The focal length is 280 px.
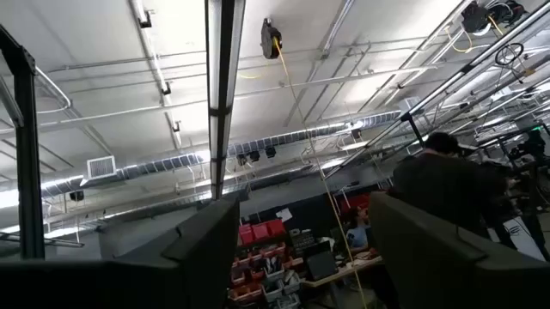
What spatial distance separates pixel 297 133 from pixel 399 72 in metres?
1.848

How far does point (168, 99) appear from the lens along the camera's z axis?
3.234 m

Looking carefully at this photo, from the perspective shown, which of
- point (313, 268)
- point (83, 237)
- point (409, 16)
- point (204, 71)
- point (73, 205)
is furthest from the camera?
point (83, 237)

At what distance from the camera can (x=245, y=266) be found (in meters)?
2.245

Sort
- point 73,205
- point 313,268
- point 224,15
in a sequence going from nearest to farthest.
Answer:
point 224,15 → point 313,268 → point 73,205

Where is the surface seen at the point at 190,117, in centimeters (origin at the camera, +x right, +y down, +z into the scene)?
(-112.8, -50.0, 365.1)

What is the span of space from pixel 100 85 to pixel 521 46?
16.345 feet

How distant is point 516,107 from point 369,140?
2435 mm

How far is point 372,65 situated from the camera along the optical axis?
13.314 ft

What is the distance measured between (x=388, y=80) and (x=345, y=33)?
156.3 centimetres

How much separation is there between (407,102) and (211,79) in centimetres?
428.6

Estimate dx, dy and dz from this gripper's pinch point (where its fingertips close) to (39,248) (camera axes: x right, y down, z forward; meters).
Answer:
(-0.553, 0.196, 0.523)

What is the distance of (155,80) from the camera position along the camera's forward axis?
2.924m

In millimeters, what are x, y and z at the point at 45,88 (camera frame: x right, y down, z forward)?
(-2118, -610, 2529)

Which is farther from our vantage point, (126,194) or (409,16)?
(126,194)

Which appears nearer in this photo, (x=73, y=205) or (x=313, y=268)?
(x=313, y=268)

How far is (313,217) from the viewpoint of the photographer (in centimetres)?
486.4

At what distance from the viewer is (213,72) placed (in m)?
2.069

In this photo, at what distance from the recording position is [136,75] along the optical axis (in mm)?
2804

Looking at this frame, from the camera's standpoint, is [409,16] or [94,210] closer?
[409,16]

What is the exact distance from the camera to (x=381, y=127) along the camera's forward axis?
17.253ft

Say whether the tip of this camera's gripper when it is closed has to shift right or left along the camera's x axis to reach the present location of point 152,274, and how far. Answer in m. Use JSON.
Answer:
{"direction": "left", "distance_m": 0.031}

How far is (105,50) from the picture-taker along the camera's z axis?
96.51 inches

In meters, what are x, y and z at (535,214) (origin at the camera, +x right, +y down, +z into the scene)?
(1.989, 0.453, 2.109)

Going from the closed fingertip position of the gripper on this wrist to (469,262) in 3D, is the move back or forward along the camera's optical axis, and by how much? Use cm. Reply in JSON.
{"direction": "back", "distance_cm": 5.1}

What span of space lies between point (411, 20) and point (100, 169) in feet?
14.278

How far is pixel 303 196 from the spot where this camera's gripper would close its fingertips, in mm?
5051
